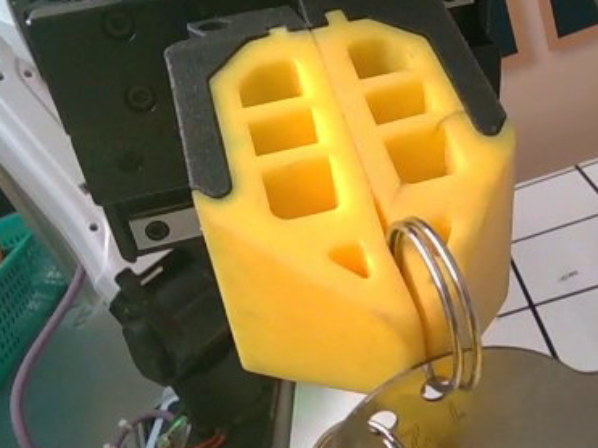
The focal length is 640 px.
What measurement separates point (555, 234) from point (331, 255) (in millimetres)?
514

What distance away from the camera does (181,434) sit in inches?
19.60

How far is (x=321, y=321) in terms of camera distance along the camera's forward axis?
0.089 metres

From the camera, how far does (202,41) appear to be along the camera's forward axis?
119 millimetres

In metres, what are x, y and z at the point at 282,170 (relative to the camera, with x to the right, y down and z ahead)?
(-0.002, -0.008, 0.097)

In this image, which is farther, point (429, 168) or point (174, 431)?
point (174, 431)

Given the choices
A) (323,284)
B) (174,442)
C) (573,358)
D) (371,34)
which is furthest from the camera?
(174,442)

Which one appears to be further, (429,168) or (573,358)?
(573,358)

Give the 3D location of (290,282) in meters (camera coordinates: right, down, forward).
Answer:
(-0.001, 0.008, 0.088)

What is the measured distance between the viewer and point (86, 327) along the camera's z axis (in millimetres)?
774

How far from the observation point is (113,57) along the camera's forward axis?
5.19 inches

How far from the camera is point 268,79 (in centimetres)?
11.3

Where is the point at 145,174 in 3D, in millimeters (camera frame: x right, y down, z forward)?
(-34, -11, 147)

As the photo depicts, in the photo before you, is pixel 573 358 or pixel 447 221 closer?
pixel 447 221

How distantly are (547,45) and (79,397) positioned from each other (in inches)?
23.63

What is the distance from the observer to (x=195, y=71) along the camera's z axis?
0.369 feet

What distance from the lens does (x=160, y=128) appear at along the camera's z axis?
14.2 cm

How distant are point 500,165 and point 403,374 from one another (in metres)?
0.035

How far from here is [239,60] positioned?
113 mm

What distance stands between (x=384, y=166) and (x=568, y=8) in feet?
2.133

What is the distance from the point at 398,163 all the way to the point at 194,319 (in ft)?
1.156

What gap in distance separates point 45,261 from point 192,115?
825 mm

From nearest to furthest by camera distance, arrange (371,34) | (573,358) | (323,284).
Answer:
(323,284), (371,34), (573,358)
